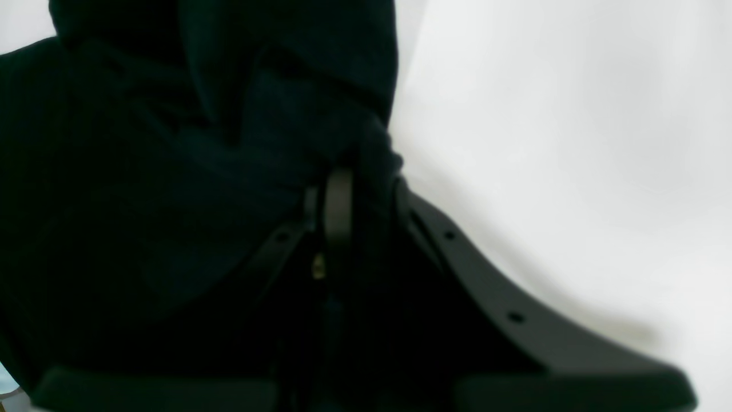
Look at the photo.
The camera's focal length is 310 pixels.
Checking: how far is point <559, 336> from my camera right now? Answer in inches.
around 2.1in
From the camera's point of view, is point <561, 343> more than 5in away?
no
Depth estimate for point <500, 292>, please. Answer in inches.
around 2.5in
Checking: how far is point <500, 292> from point <559, 336>? Answer in inches.
around 0.5in
